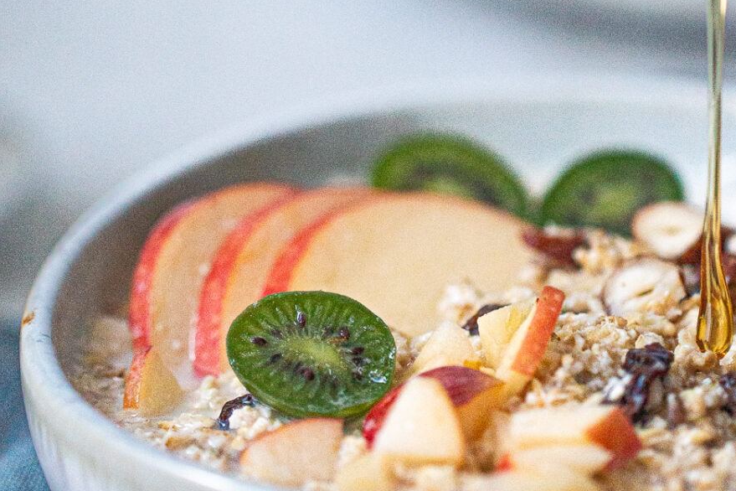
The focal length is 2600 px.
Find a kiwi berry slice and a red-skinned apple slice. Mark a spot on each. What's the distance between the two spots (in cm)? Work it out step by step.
Kiwi berry slice: at (312, 354), depth ≈ 40.3 cm
Red-skinned apple slice: at (407, 253), depth ≈ 45.7 cm
Gap across the image ≈ 1.8 cm
Depth gap = 45.7 − 40.3 = 5.4 cm
Total distance = √(gap across the image² + depth gap²) = √(1.8² + 5.4²) = 5.7 cm
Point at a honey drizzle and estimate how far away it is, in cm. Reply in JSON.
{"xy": [717, 1], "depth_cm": 42.3}
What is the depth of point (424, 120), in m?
0.51
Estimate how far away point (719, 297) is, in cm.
41.9
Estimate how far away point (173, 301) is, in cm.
44.5
